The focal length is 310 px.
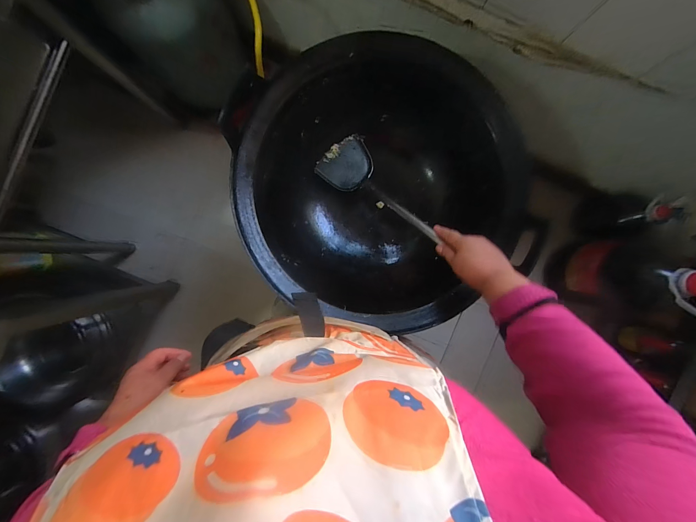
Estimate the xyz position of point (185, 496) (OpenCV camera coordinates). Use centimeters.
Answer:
(-8.4, 12.2, 16.3)

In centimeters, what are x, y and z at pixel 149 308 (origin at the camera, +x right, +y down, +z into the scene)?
(-73.2, 17.4, 115.9)

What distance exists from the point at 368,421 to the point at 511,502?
86mm

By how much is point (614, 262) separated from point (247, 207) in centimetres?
139.4

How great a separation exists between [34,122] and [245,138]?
1.738 ft

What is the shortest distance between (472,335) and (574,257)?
19.10 inches

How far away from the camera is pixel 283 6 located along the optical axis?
0.939 meters

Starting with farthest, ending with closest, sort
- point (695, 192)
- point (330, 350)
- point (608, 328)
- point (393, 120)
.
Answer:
point (608, 328), point (695, 192), point (393, 120), point (330, 350)

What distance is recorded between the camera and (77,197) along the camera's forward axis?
3.850 feet

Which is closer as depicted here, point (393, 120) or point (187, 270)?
point (393, 120)

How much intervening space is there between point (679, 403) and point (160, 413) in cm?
153.2

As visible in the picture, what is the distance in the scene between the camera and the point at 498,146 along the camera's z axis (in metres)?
0.645

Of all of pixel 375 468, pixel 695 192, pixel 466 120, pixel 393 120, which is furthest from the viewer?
pixel 695 192

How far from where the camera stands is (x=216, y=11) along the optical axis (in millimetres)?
813

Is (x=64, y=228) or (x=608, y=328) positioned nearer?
(x=64, y=228)

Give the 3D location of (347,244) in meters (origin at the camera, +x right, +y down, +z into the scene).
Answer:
(-0.001, -0.041, 0.793)

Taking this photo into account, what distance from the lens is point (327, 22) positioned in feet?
3.030

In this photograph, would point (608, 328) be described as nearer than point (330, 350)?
No

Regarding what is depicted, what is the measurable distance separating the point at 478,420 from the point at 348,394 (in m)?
0.096

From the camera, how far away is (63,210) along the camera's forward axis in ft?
3.801

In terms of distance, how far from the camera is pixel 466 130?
68.1 cm

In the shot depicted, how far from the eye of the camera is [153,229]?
1296 mm

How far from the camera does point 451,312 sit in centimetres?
64.0
